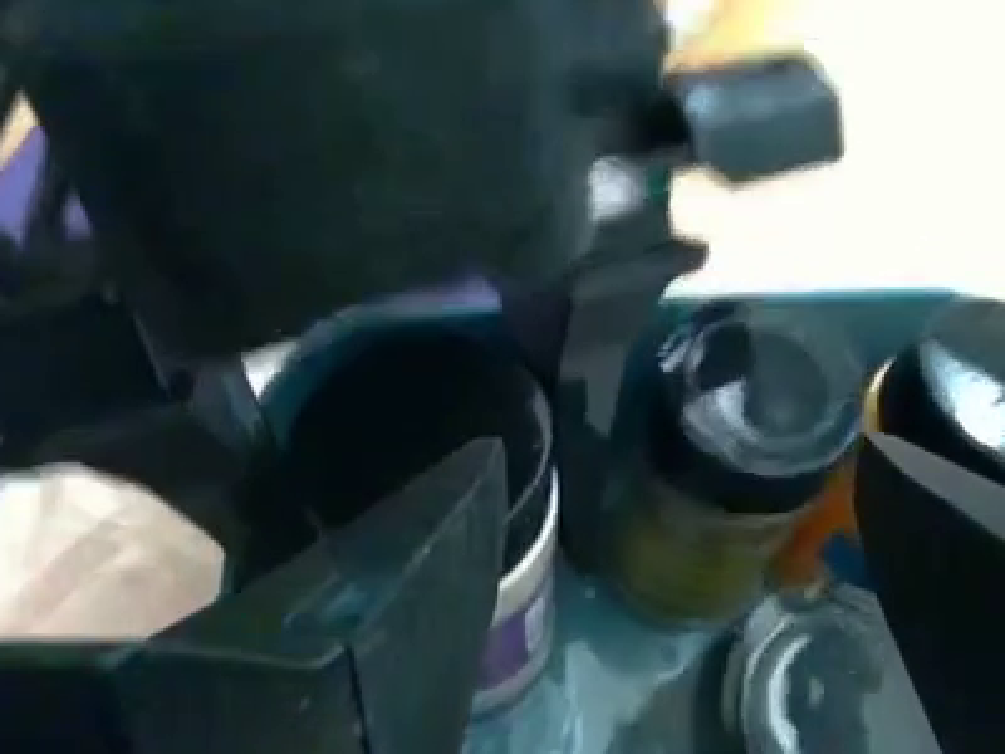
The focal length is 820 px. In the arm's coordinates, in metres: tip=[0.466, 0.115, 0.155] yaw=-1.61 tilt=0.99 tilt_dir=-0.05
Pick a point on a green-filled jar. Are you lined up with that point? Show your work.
Green-filled jar: at (734, 456)
Going straight down, the gripper lands at: (635, 724)
Offset right in the picture ~ 0.015 m
Offset up in the picture ~ 0.027 m
Picture right, in the arm's axes = (cos(yaw), sin(yaw)) = (cos(-1.61), sin(-1.61)) = (-0.039, -0.999)
Picture up, in the arm's axes = (-sin(yaw), cos(yaw)) = (0.999, -0.039)
Move = offset right * picture right + offset up * picture up = 0.015 * (-0.039, -0.999) + 0.027 * (0.999, -0.039) = (0.026, -0.016) m
New position = tip + move = (0.466, 0.115) + (0.026, -0.016) = (0.492, 0.099) m
Distance to move = sqrt(0.026**2 + (-0.016)**2) = 0.031 m
Lined up (within 0.02 m)? 0.031 >= 0.02, so no
